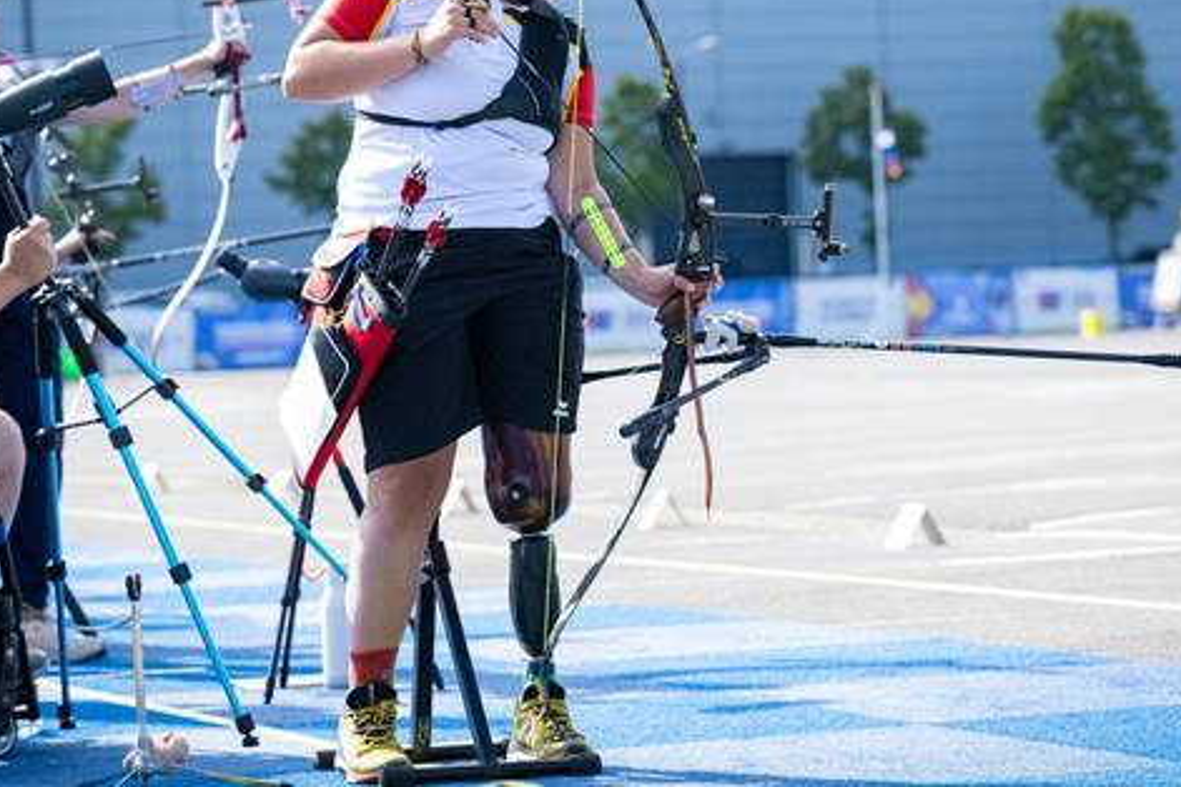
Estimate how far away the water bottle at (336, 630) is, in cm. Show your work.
Opposite edges: (331, 571), (330, 689)
True size ≈ 31.1 cm
Size in the image = sqrt((331 - 330)^2 + (689 - 571)^2) = 118 px
Focal length ≈ 2880 px
Distance from the camera = focal length * true size / size in the image = 2880 * 31.1 / 118 = 759.1 cm
